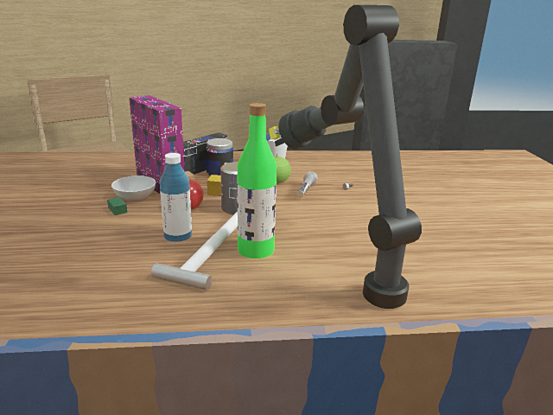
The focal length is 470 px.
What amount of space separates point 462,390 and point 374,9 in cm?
54.6

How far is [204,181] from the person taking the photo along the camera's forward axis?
1.317 metres

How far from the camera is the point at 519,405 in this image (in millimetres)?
580

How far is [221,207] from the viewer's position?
114.3 cm

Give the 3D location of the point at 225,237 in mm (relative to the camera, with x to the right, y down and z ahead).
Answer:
(-107, 63, 999)

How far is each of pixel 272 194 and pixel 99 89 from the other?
2.116 metres

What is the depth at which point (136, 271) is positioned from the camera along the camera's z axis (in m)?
0.895

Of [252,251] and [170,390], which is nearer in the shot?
[170,390]

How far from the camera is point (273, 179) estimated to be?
0.896 m

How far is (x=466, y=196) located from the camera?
1272 millimetres

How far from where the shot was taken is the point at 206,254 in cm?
92.0

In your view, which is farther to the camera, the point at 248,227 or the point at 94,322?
the point at 248,227

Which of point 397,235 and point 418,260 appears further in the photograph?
point 418,260

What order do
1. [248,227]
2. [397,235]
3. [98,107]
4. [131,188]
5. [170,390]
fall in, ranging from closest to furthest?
[170,390]
[397,235]
[248,227]
[131,188]
[98,107]

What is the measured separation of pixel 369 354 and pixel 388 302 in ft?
0.967

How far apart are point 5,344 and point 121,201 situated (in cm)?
66.9

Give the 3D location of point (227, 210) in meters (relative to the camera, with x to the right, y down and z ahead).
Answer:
(-0.116, 0.007, 1.124)

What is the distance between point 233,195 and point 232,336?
626mm

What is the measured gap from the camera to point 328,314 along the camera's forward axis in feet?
2.602

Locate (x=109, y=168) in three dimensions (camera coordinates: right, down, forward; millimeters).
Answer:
(-492, -116, 1388)

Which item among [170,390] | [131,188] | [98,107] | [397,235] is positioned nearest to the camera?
[170,390]

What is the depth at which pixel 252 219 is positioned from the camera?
2.991ft

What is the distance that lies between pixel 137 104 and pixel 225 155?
10.53 inches
